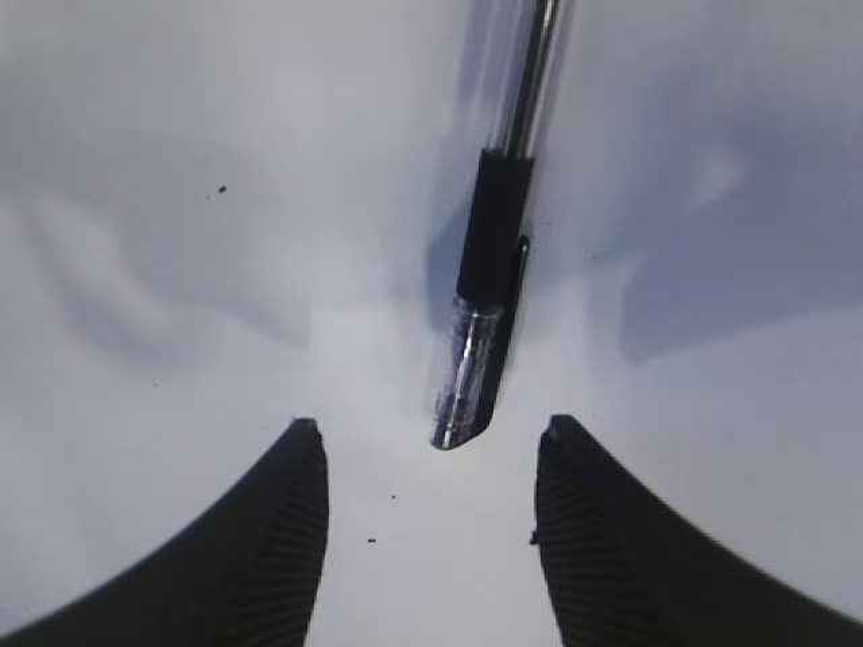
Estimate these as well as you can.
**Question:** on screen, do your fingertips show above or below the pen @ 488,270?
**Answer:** The fingertips appear below the pen @ 488,270 in the photo.

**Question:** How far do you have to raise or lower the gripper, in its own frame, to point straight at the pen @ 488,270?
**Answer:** You'd move 24 millimetres up.

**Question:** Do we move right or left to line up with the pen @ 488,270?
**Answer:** Right, I think.

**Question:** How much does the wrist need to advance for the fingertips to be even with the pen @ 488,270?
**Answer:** Around 21 millimetres forward.

